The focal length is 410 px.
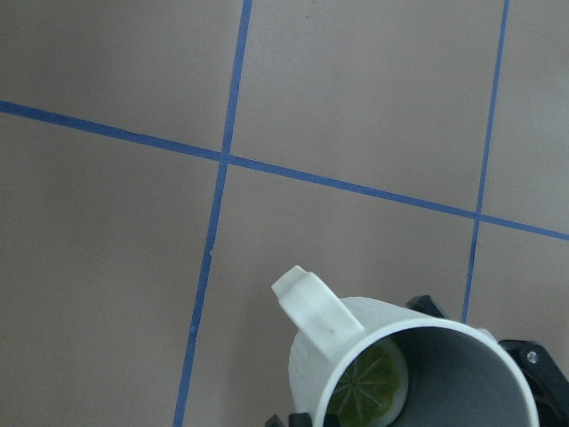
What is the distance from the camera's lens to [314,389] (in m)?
0.180

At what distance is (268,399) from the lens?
1.558 ft

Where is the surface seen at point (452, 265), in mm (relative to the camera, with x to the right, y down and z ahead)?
(239, 71, 593)

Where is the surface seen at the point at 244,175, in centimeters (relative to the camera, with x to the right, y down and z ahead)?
(-4.4, -4.5, 45.9)

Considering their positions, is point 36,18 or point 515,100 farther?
point 515,100

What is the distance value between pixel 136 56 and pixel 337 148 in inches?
9.66

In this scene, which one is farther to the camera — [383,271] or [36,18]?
[383,271]

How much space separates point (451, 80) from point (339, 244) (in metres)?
0.292

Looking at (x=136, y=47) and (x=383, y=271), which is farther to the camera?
(x=383, y=271)

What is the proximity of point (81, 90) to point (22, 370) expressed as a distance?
0.263m

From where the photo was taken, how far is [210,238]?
44.3cm

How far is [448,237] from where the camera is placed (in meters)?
0.589

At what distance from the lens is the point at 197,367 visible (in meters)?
0.440

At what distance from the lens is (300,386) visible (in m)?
0.197

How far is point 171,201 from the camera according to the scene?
42.5 centimetres

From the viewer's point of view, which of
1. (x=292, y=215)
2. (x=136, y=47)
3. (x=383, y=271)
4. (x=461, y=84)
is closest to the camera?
(x=136, y=47)

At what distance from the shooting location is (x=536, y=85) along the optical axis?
0.665 metres

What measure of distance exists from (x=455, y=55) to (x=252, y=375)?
0.510 meters

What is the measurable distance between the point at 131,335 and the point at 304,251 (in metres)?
0.209

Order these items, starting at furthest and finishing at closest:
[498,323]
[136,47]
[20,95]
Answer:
[498,323] → [136,47] → [20,95]

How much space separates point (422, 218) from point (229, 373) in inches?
12.69

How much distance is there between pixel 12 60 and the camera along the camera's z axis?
1.196 ft

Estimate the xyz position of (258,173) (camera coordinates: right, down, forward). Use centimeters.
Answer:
(-3.0, -4.8, 46.5)
